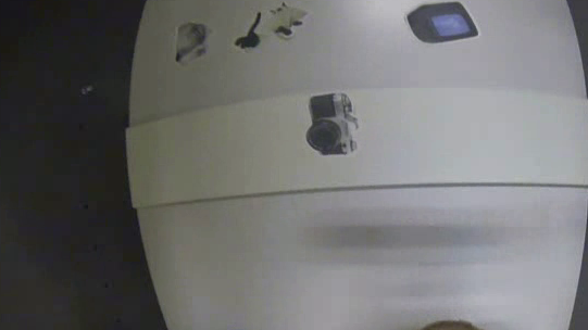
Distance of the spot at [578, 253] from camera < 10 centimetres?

No.

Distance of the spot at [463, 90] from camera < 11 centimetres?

No.

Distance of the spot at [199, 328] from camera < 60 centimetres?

Yes.

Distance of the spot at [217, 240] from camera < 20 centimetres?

No.

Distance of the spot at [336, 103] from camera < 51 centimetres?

Yes.

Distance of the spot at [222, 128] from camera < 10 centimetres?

No.

